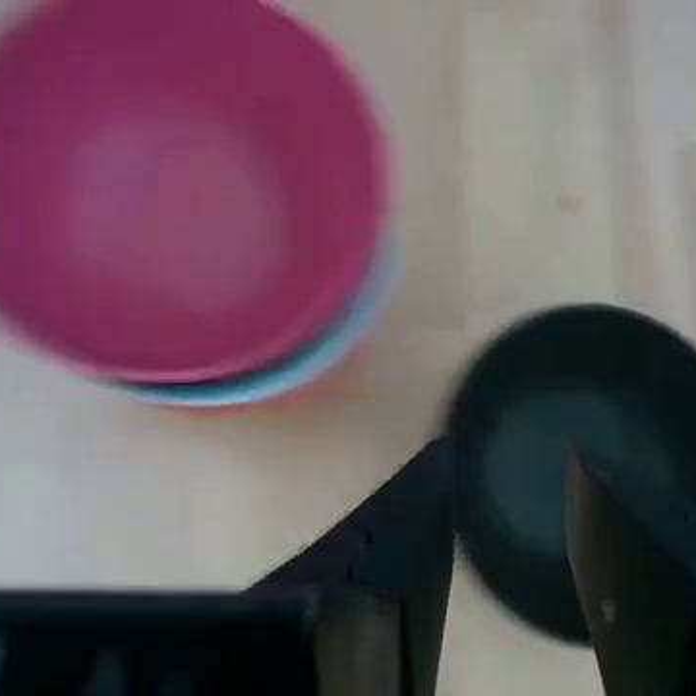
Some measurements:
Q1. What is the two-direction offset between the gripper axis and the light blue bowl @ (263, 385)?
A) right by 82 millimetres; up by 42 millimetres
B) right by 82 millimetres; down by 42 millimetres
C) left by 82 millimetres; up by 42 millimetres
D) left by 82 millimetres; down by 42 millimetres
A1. D

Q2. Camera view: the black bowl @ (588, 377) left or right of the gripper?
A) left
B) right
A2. B

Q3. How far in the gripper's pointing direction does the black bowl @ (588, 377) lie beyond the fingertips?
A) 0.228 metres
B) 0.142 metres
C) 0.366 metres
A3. A

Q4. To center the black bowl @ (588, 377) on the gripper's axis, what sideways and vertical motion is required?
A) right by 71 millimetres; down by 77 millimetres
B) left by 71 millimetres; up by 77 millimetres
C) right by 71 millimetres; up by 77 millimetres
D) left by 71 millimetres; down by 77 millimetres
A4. A

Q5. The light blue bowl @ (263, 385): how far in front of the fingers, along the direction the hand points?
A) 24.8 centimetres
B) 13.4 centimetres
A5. B

